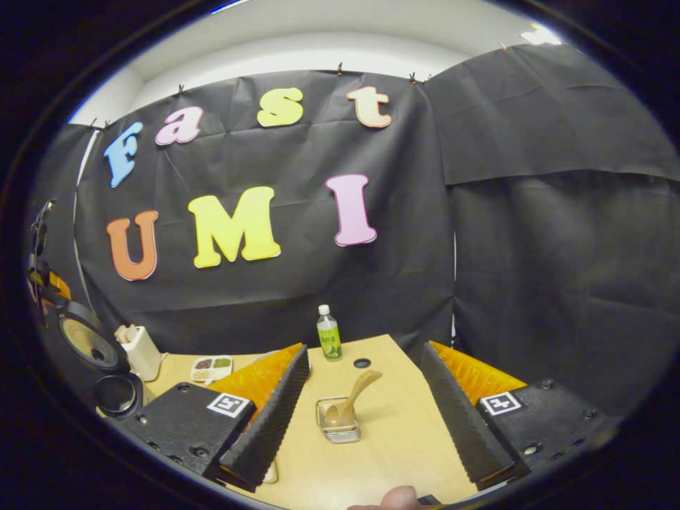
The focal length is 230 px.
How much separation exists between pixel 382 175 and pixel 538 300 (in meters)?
0.84

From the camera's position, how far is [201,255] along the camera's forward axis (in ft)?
2.65

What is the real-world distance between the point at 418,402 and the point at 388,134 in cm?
116.2

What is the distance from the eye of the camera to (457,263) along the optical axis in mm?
950

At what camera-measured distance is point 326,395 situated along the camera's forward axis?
0.51 meters

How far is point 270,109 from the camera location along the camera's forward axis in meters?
0.83

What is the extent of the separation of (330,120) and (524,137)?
2.738 feet

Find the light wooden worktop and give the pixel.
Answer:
(397, 439)

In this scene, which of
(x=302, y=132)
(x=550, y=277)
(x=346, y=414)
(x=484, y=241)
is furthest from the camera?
(x=302, y=132)

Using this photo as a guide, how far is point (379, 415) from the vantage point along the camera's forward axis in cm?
40.4

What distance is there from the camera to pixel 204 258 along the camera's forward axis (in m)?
0.81

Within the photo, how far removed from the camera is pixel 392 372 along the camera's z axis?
0.57 meters

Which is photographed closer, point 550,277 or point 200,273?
point 550,277

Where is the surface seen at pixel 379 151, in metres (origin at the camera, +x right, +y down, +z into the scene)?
(0.166, -0.526, 0.911)

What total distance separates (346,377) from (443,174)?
1.03 metres

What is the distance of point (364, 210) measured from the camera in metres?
0.91

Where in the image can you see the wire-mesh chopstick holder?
(341, 423)

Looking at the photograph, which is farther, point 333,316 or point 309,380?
point 333,316

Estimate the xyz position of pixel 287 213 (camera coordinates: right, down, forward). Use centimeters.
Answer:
(-21.2, -18.7, 88.1)
